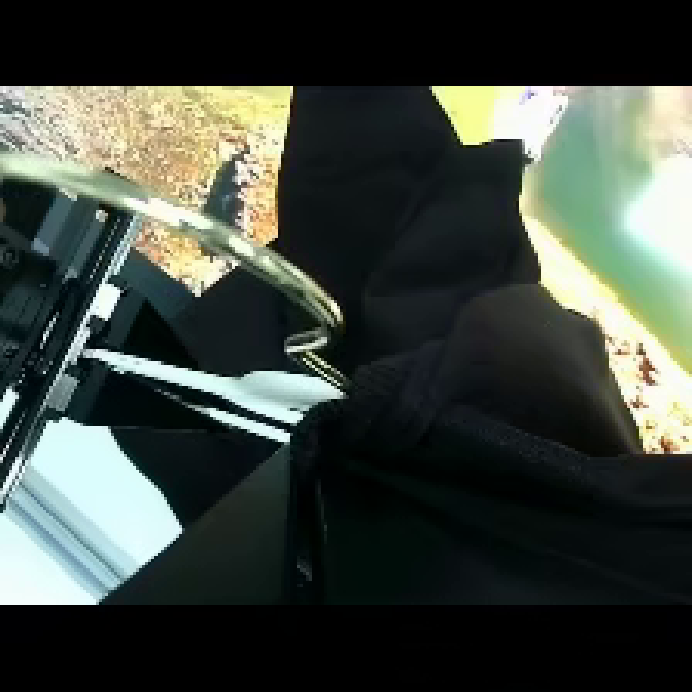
The picture puts the spot at (75,434) at a depth of 547 mm.
From where the picture was taken, the spot at (81,502) is about 538 mm away.
The camera is separated from the spot at (109,452) by 536 mm.
The distance between the camera and the spot at (50,517) comes out to 542 mm.
The distance from the camera to the spot at (143,551) is 519 mm.
